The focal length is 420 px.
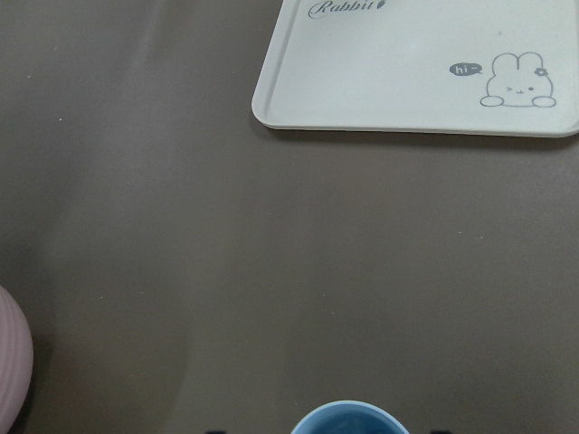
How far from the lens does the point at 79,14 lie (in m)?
0.603

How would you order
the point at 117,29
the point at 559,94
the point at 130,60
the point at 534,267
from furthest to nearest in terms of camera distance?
the point at 117,29
the point at 130,60
the point at 559,94
the point at 534,267

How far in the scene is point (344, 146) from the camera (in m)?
0.391

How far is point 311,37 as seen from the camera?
1.506ft

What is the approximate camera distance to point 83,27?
0.585m

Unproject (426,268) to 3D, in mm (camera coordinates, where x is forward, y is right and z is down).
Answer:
(324, 105, 41)

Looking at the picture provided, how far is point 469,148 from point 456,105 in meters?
0.046

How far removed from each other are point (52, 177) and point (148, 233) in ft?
0.522

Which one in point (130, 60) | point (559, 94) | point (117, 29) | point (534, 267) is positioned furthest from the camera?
point (117, 29)

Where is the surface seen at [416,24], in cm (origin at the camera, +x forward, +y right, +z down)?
(42.9, 12.9, -19.6)

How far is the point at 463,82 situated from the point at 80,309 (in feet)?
1.350

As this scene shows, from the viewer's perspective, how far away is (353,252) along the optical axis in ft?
1.130

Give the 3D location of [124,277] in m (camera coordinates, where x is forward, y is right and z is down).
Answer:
(0.390, -0.155, 0.057)

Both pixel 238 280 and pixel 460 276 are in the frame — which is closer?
pixel 460 276

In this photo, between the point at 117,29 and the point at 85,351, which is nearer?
the point at 85,351

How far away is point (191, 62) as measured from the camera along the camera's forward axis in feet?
1.627

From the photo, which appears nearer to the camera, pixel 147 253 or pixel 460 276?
pixel 460 276

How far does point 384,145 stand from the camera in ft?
1.249

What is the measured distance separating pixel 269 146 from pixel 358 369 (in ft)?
0.727

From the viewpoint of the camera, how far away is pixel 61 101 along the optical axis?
52.6cm

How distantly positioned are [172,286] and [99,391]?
10.2cm

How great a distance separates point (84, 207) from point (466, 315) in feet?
1.243

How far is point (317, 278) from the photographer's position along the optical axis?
34.3cm
